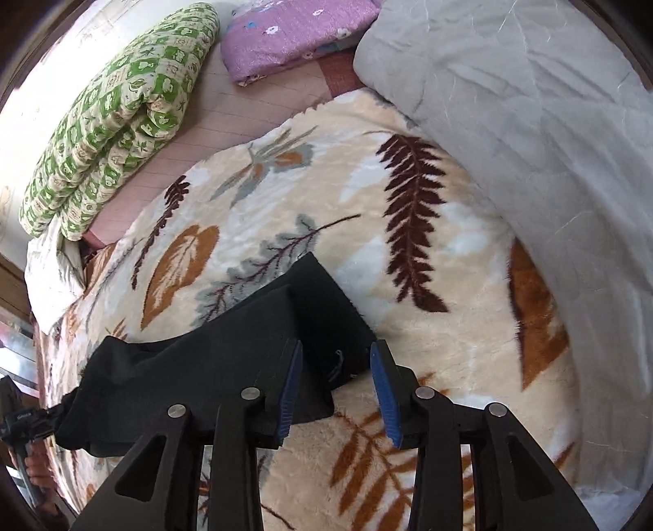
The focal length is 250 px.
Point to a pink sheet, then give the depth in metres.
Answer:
[203,138], 0.343 metres

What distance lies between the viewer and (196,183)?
0.362 m

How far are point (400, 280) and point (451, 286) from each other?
0.038 metres

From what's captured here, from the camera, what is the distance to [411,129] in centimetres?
24.4

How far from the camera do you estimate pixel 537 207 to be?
0.360 feet

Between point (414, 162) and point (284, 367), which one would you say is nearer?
point (284, 367)

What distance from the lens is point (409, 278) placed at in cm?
17.8

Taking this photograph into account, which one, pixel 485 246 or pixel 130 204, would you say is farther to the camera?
pixel 130 204

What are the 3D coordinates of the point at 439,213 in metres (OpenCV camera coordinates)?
(0.090, -0.057, 0.193)

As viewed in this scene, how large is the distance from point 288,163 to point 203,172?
185 millimetres

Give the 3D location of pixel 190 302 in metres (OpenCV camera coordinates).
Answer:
(-0.155, 0.023, 0.241)

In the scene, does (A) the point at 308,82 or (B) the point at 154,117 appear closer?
(B) the point at 154,117

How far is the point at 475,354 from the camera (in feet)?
0.456

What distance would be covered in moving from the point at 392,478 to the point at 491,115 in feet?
0.803

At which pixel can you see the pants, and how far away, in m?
(229,360), 0.147 m

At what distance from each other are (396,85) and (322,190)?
154 millimetres

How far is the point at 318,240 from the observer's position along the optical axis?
0.217 meters

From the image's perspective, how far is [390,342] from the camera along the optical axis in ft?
0.530

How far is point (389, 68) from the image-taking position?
0.669ft
